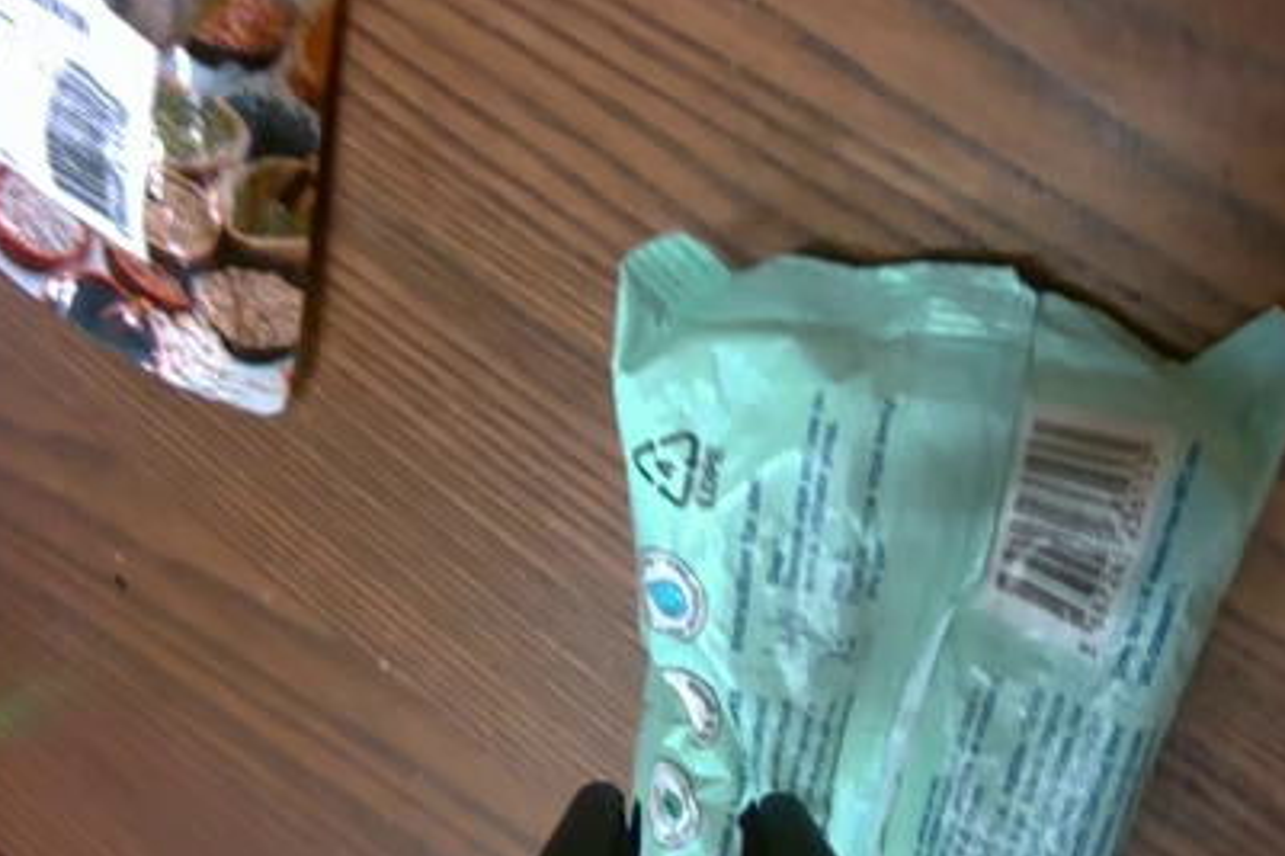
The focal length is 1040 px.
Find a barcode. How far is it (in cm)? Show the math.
Location: (1084, 488)
Edges: (1050, 615), (1102, 420)
Size in the image = sqrt((1102 - 1050)^2 + (615 - 420)^2) = 202 px
Physical size ≈ 2.4 cm
Distance from the camera = focal length * physical size / size in the image = 1040 * 2.4 / 202 = 12.4 cm
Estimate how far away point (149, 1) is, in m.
0.148
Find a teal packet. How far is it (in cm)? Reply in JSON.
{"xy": [946, 485], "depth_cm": 12.2}
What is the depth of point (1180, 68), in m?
0.116
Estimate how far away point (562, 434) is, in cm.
17.2
